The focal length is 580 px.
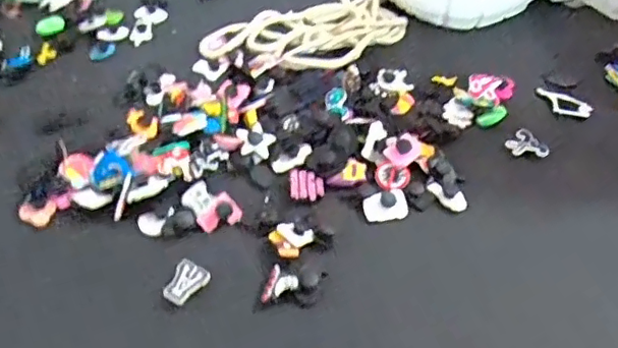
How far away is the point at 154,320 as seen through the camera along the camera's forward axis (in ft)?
1.091

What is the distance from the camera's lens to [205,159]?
0.410m

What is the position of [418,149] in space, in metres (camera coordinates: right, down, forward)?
(0.081, -0.018, 0.427)

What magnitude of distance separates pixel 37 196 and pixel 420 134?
28.1 centimetres

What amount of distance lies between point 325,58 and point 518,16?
8.74 inches

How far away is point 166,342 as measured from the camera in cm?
32.1

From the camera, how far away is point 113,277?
355 millimetres

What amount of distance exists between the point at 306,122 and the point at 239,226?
10.2 centimetres

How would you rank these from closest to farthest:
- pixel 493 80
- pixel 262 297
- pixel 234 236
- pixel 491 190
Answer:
1. pixel 262 297
2. pixel 234 236
3. pixel 491 190
4. pixel 493 80

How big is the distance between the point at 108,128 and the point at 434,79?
27.0 centimetres

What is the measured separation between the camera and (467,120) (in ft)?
1.524

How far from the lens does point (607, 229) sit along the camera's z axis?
0.412m

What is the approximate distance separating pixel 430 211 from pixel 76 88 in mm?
303

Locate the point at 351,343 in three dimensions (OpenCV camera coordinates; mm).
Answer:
(25, 98, 335)

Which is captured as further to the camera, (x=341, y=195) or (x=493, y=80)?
(x=493, y=80)

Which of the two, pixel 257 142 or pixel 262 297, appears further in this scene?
pixel 257 142

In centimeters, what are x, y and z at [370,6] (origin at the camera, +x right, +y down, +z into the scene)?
(5.9, -16.2, 56.2)

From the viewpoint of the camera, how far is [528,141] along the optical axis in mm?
449

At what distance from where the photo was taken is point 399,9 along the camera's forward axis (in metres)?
0.570

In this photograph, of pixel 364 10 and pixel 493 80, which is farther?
pixel 364 10

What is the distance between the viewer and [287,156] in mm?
426

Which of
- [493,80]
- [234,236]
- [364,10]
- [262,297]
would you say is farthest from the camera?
[364,10]

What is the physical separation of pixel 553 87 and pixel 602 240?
155 mm
